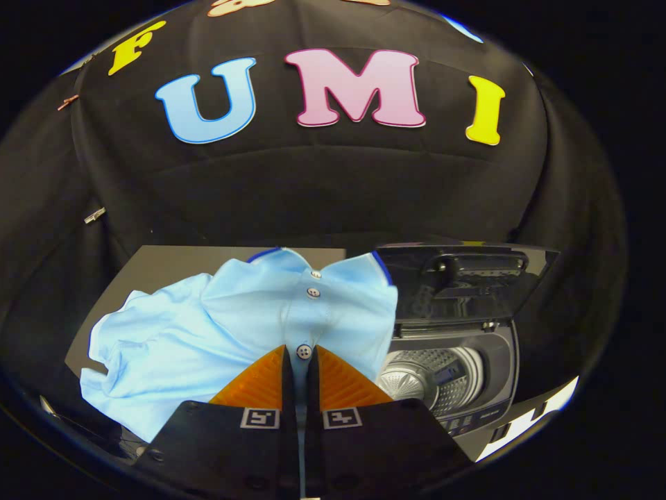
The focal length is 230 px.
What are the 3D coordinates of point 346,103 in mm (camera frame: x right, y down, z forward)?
(57, -480, 522)

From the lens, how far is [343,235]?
0.88 meters

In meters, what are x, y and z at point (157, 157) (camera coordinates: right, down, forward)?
(-0.616, -0.400, 0.575)

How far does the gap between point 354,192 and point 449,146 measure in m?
0.39

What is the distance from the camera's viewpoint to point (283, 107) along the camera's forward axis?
524 millimetres

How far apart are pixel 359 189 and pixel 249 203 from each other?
0.39m

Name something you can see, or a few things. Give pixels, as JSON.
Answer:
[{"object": "perforated metal drum", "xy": [432, 378]}, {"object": "control panel", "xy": [467, 419]}, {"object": "light blue polo shirt", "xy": [186, 340]}, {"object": "small top-loading washing machine", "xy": [481, 362]}, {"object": "dark table", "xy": [166, 261]}]

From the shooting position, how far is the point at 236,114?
0.52 m

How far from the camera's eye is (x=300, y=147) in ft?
2.05

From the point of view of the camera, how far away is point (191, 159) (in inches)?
23.94

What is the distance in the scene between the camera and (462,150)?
24.21 inches

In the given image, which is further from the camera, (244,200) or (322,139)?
(244,200)

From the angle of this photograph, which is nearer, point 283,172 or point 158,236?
point 283,172

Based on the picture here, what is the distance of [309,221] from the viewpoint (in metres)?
0.83

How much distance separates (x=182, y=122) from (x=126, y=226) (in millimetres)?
699

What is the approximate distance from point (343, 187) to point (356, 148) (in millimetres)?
162

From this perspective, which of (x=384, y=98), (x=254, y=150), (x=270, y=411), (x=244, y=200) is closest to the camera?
(x=270, y=411)

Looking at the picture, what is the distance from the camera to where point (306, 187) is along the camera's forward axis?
72.8 cm
